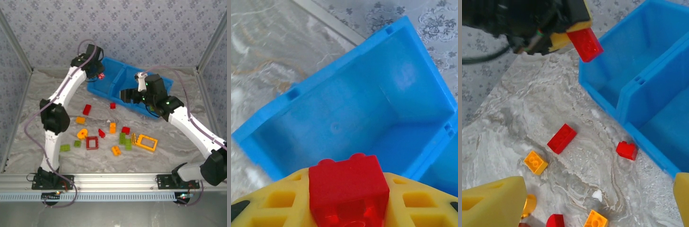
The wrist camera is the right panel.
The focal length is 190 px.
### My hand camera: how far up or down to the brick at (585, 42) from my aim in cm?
up: 5.2 centimetres

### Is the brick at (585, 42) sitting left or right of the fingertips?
left

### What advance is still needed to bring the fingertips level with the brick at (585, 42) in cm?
21.7 centimetres

